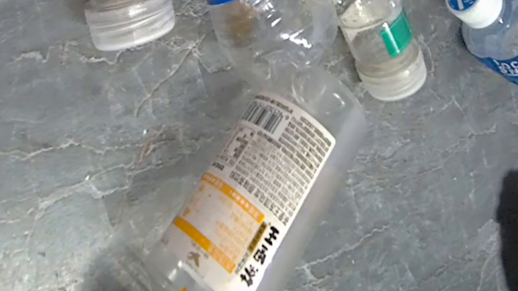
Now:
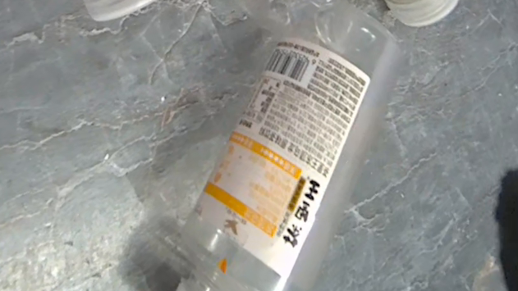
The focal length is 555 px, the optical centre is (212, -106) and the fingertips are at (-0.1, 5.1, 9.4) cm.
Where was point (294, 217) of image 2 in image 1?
[252, 258]
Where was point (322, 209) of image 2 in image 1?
[278, 256]
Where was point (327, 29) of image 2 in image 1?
[302, 89]
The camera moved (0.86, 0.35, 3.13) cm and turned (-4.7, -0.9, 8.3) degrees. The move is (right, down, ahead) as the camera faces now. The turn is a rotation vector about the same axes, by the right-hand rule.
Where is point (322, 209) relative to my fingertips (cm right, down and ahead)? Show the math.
Match in image 1: (278, 256)
Lens distortion: small, but non-square pixels can throw off triangulation
Depth by eye ≈ 23.0 cm
Right of the camera ≈ 4.5 cm
Down from the camera ≈ 12.2 cm
From the fingertips = (right, down, depth) - fingertips = (4.5, 12.2, 23.0) - (-0.1, 5.1, 9.4) = (4.6, 7.1, 13.6) cm
If I closed now, would that point be between the fingertips? no
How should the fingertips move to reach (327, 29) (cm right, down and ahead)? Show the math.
Match in image 1: (302, 89)
Lens distortion: small
Without the rotation = (302, 89) rotated by (4.7, 0.9, -8.3) degrees = (332, 25)
Shift in x = 332 - 327 = 5 px, too small to triangulate
Depth by eye ≈ 25.8 cm
Right of the camera ≈ 5.3 cm
Down from the camera ≈ 5.9 cm
From the fingertips = (right, down, depth) - fingertips = (5.3, 5.9, 25.8) - (-0.1, 5.1, 9.4) = (5.4, 0.8, 16.4) cm
If I closed now, would that point be between the fingertips? no
